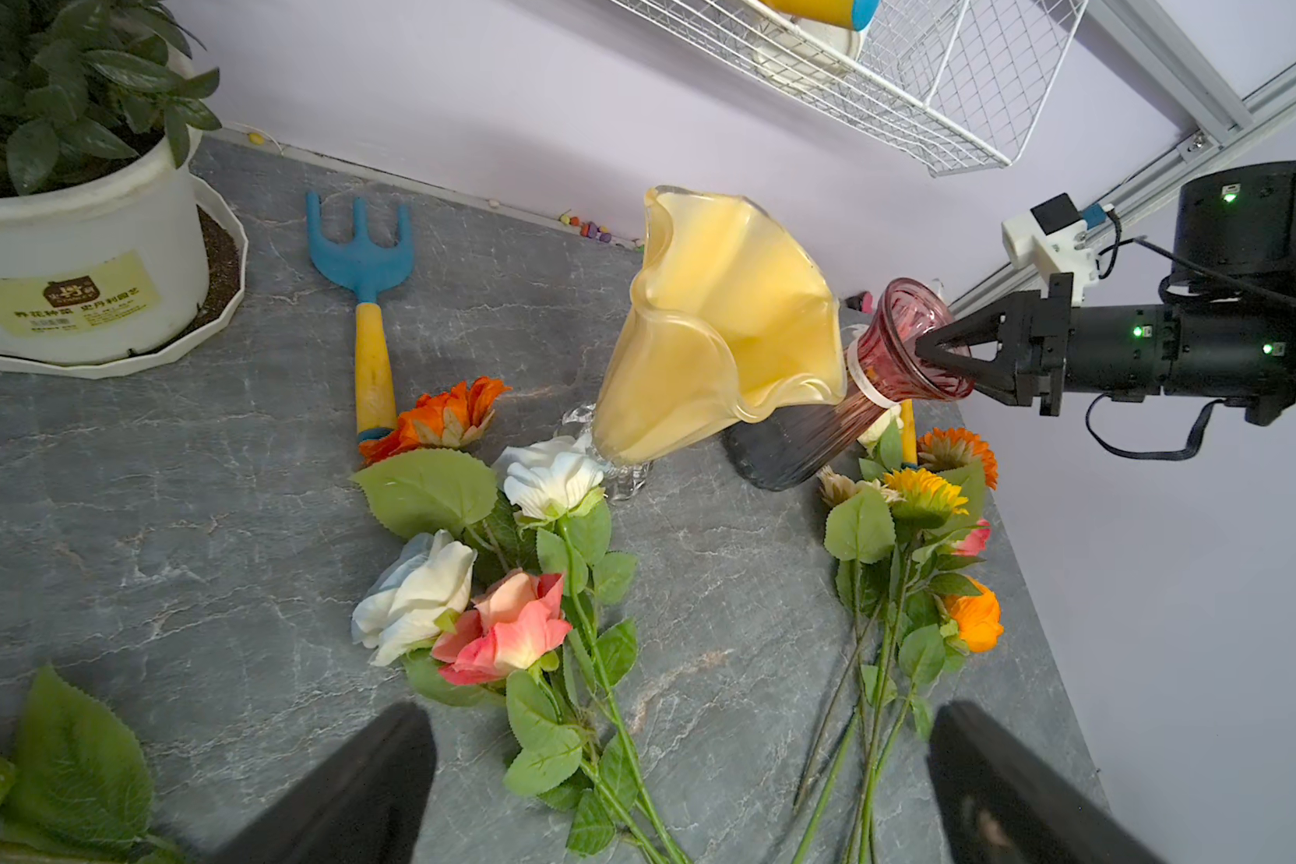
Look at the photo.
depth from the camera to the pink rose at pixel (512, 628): 32 centimeters
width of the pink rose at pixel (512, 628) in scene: 5 centimeters
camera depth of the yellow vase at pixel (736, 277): 35 centimeters
